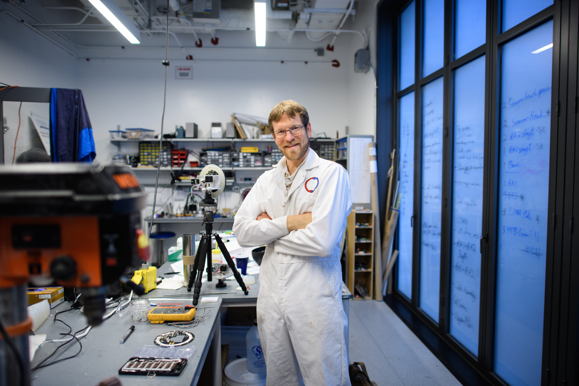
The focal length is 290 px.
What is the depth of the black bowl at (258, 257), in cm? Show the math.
Opposite edges: (263, 246), (258, 265)
True size ≈ 12.5 cm
Size in pixels = sqrt((263 - 258)^2 + (265 - 246)^2) = 20 px
Distance = focal length * true size / size in pixels = 290 * 12.5 / 20 = 181.2 cm
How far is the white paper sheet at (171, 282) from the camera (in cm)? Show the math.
Opposite edges: (157, 285), (183, 285)
True size ≈ 15.4 cm
Size in pixels = 183 - 157 = 26 px
Distance = focal length * true size / size in pixels = 290 * 15.4 / 26 = 171.8 cm
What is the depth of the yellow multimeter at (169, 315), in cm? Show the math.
Opposite edges: (148, 315), (195, 313)
True size ≈ 19.9 cm
Size in pixels = sqrt((195 - 148)^2 + (315 - 313)^2) = 47 px
Distance = focal length * true size / size in pixels = 290 * 19.9 / 47 = 122.8 cm
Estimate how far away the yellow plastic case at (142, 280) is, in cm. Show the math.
Opposite edges: (144, 264), (144, 293)
True size ≈ 15.8 cm
Size in pixels = 293 - 264 = 29 px
Distance = focal length * true size / size in pixels = 290 * 15.8 / 29 = 158.0 cm
